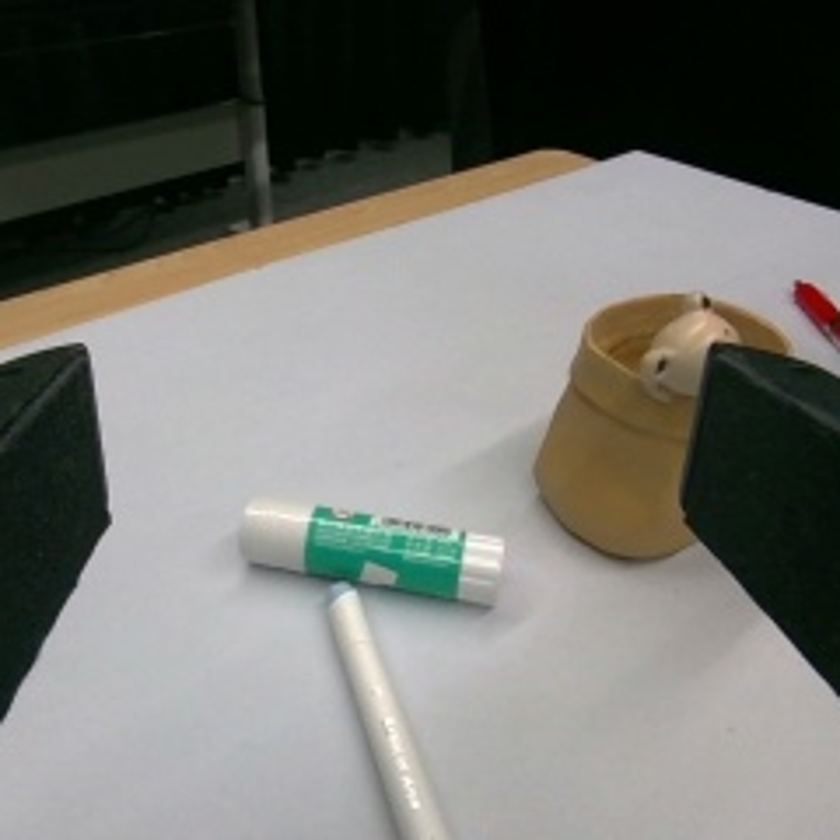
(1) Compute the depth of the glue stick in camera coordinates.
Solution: Approx. 10.9 inches
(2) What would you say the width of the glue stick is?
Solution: Approx. 0.9 inches
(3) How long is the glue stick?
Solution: Approx. 3.7 inches
